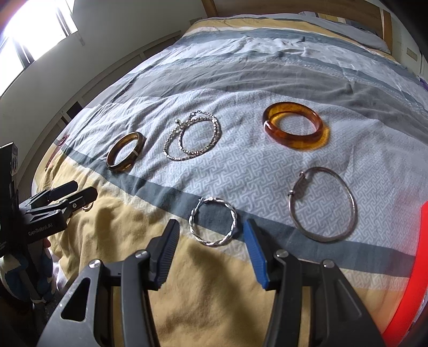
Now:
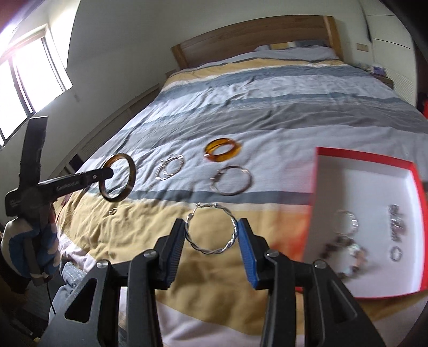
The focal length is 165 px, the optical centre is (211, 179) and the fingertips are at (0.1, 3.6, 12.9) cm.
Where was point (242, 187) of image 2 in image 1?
[343, 226]
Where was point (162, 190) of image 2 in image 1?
[172, 187]
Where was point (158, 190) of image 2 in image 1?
[164, 185]
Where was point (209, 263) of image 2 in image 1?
out of view
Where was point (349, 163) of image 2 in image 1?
out of view
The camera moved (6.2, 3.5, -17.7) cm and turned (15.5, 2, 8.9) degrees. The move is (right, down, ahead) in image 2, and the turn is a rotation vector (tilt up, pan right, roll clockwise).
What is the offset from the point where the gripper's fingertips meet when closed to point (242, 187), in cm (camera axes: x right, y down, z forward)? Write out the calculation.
Same point in image 1: (343, 226)
Lens distortion: too large to triangulate
Depth ≈ 26.7 cm
Right of the camera = (x − centre x) × depth / focal length = (242 − 211) × 26.7 / 165 = 5.0 cm
Down from the camera = (y − centre y) × depth / focal length = (187 − 179) × 26.7 / 165 = 1.3 cm
From the fingertips = (right, down, depth) − fingertips = (5.0, 1.3, 26.7) − (0.1, 3.6, 12.9) = (4.9, -2.3, 13.8) cm
Between the fingers? no
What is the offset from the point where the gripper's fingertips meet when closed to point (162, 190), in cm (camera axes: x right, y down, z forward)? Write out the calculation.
Same point in image 1: (172, 187)
Lens distortion: small
With the camera's turn undone = (172, 187) rotated by (-15.5, -2, -8.9) degrees = (169, 241)
Disparity in y = 241 − 190 = 51 px
Pixels from centre = 241 − 179 = 62 px
Depth = (focal length × move down − pixels from centre × move ahead) / disparity = (165 × 3.5 − 62 × (-17.7)) / 51 = (577.5 − (-1097.4)) / 51 = 1674.9 / 51 = 32.8 cm
Right of the camera ≈ -10.1 cm
Down from the camera ≈ 2.2 cm
From the fingertips = (right, down, depth) − fingertips = (-10.1, 2.2, 32.8) − (0.1, 3.6, 12.9) = (-10.2, -1.4, 19.9) cm
Between the fingers? no
